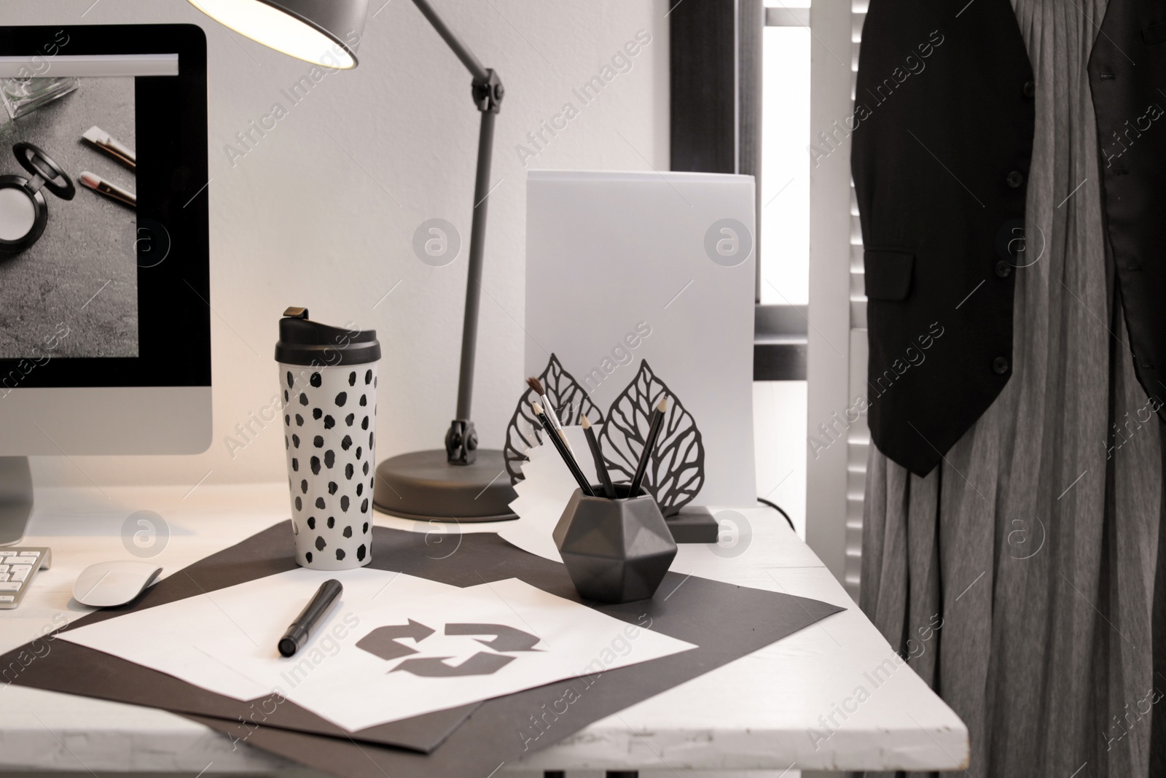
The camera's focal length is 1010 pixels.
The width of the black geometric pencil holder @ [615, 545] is 92 mm.
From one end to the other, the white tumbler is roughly 209 mm.
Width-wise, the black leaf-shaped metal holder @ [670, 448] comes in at 92 mm.
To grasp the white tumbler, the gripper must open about 76 mm.
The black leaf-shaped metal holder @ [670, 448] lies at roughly 957 mm from the camera.
